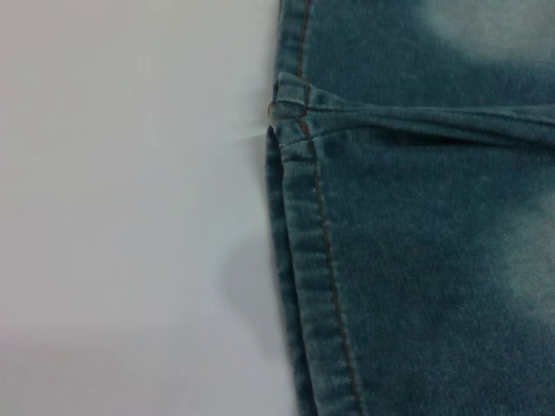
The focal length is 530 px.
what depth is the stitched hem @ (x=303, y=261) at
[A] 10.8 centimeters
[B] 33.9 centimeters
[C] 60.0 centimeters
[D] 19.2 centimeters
D
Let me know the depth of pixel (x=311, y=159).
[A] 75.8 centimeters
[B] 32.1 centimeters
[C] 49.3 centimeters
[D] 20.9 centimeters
D
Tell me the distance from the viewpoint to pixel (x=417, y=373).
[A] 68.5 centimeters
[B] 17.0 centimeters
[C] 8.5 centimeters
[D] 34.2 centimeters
B
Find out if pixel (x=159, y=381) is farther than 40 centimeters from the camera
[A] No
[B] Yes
A
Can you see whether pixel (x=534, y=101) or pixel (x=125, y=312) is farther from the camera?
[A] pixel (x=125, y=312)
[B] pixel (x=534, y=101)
B
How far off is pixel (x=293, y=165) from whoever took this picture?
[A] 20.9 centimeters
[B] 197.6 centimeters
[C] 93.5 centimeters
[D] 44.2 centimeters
A
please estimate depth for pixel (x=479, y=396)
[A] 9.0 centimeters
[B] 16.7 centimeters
B
